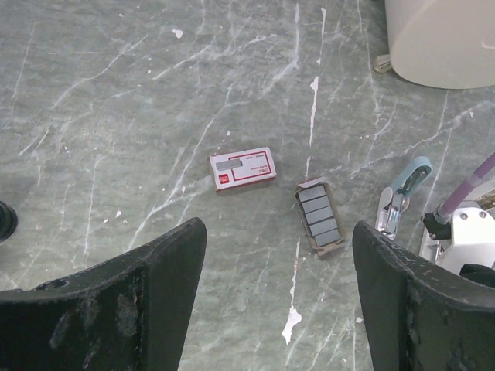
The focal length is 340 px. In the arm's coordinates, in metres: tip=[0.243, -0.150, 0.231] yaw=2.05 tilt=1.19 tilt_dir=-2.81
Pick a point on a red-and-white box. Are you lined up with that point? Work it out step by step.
Red-and-white box: pixel (243, 168)
Where the gripper would land, going straight down: (213, 257)
Gap right in the picture: about 0.023 m
Gap up in the picture: about 0.096 m
Picture right, in the arm's axes = (cos(yaw), sin(yaw)) = (cos(2.05), sin(2.05)) = (-0.461, 0.887)
Picture up, in the arm's axes = (-sin(yaw), cos(yaw)) = (-0.887, -0.461)
Move = gap right * picture right + gap up * picture up = 0.023 * (-0.461, 0.887) + 0.096 * (-0.887, -0.461) = (-0.096, -0.024) m
Goal = tip + move = (0.243, -0.150) + (-0.096, -0.024) = (0.147, -0.174) m
Length of the move = sqrt((-0.096)^2 + (-0.024)^2) = 0.099 m
Lined up (within 0.02 m)? 0.099 >= 0.02, so no
